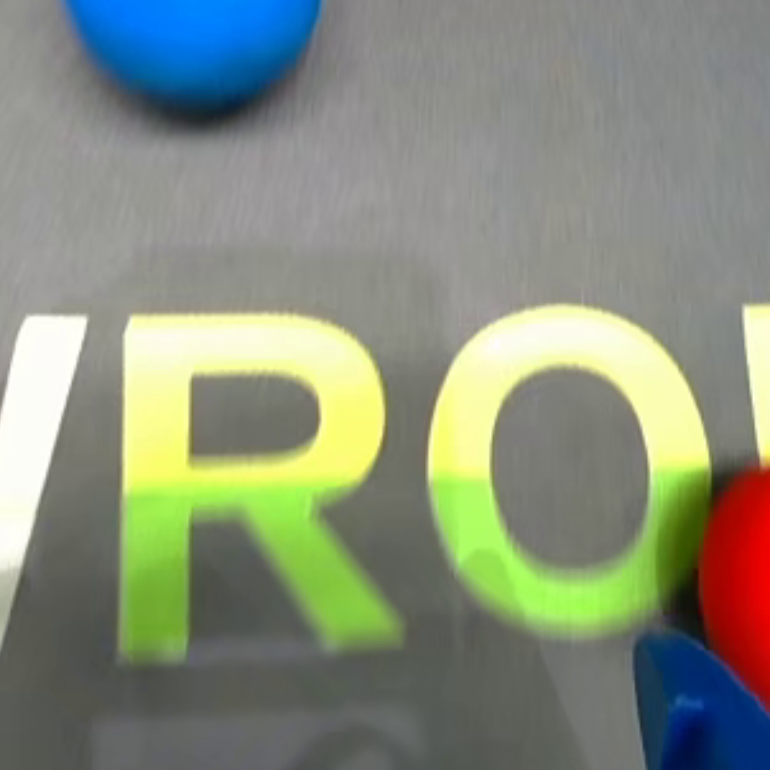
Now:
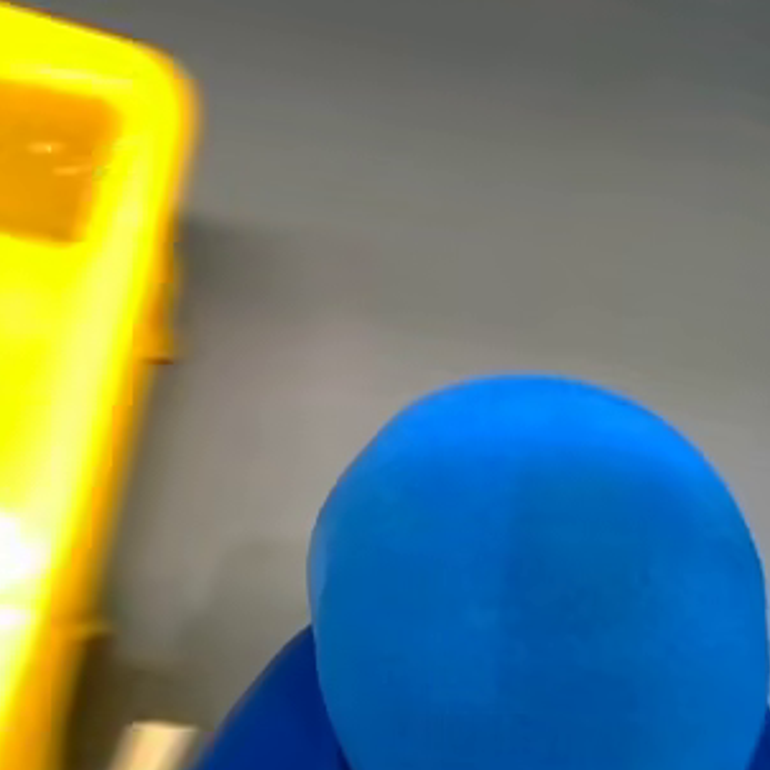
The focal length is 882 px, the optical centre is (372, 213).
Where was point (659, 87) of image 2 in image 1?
out of view
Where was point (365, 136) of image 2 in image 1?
out of view
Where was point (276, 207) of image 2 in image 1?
out of view
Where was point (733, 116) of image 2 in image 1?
out of view
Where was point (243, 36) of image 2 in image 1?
out of view
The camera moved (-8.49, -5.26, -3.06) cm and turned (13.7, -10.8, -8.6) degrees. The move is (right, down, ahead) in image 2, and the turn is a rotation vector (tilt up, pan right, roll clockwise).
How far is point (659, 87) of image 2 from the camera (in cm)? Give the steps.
Match in image 1: out of view, so can't triangulate
Depth by eye ≈ 19.3 cm
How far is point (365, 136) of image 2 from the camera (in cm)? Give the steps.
Match in image 1: out of view, so can't triangulate
Depth by eye ≈ 18.7 cm
